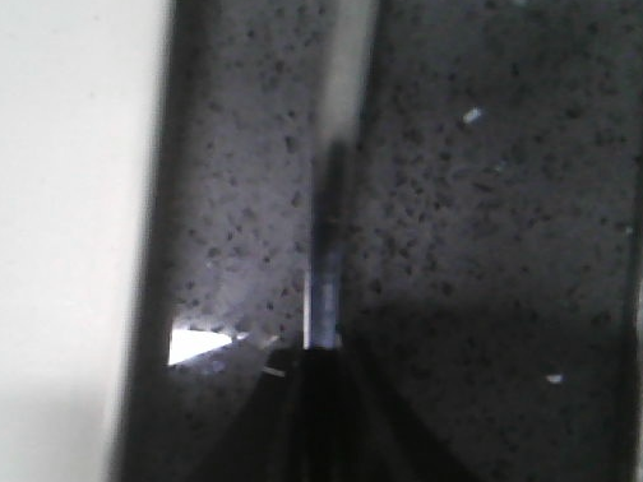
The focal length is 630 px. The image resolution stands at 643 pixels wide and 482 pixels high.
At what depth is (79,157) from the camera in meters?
0.126

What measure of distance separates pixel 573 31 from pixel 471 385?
73 millimetres

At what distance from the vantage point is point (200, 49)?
12.6 centimetres

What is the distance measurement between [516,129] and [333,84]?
0.037 meters

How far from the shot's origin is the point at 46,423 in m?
0.127

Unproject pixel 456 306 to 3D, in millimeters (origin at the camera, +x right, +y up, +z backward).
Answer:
(27, -13, -127)

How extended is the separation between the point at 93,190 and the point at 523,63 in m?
0.090

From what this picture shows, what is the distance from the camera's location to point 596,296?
12.6 cm

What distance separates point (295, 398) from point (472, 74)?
0.241 ft

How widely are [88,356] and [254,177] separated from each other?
0.049 m

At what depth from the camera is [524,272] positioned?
0.127 metres

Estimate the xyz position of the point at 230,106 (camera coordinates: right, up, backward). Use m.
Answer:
(-0.019, 0.027, -0.127)

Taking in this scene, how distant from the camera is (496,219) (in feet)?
0.415

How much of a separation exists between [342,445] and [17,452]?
7.0 centimetres

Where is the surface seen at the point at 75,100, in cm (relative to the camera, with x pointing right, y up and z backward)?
(-4.9, 2.8, -12.5)

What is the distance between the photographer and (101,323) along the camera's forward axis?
4.97 inches

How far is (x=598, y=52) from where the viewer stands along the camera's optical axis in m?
0.125

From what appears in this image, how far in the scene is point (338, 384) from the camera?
0.105 metres
